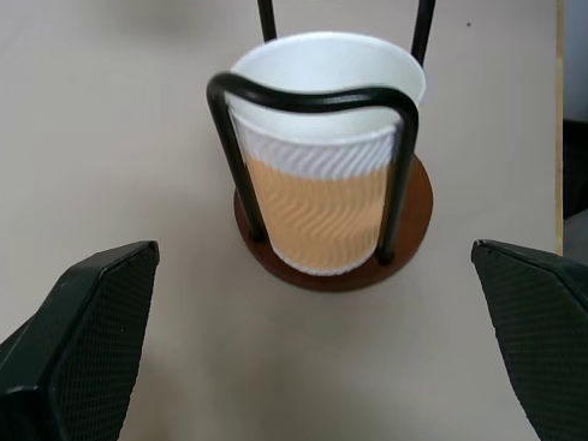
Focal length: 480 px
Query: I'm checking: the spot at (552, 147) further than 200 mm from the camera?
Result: Yes.
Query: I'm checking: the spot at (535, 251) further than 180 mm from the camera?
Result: No.
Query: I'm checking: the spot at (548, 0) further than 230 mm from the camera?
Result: Yes.
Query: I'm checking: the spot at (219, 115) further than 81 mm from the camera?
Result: Yes.
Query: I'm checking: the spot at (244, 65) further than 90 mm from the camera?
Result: Yes.
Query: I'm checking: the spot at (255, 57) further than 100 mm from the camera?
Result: Yes.
